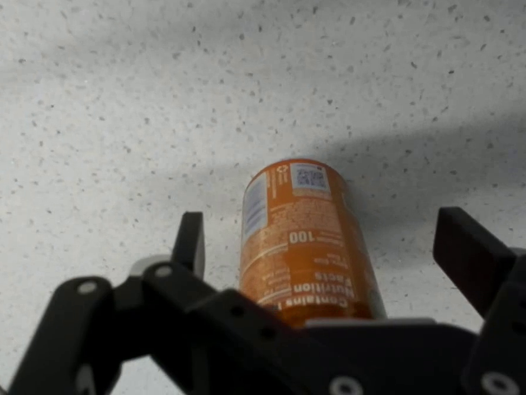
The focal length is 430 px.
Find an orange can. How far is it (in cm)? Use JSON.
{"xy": [306, 271], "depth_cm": 15.4}
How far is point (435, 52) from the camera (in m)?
0.188
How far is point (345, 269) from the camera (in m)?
0.157
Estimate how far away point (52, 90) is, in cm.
20.3
